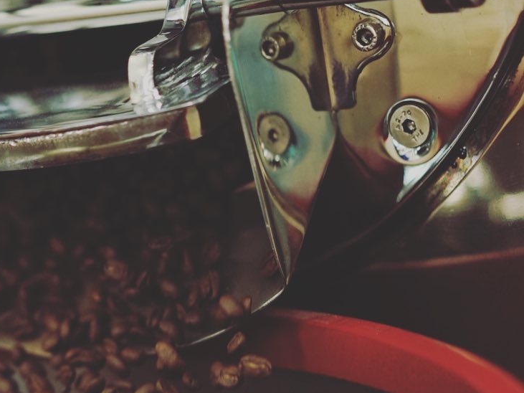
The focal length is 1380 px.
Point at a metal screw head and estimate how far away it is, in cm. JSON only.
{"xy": [274, 134], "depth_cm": 43.2}
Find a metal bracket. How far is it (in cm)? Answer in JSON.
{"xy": [327, 50], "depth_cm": 44.0}
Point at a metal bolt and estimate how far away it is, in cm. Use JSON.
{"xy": [410, 125], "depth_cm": 44.9}
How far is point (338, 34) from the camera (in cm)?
44.0
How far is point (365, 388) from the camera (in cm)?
43.5
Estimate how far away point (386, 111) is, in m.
0.450
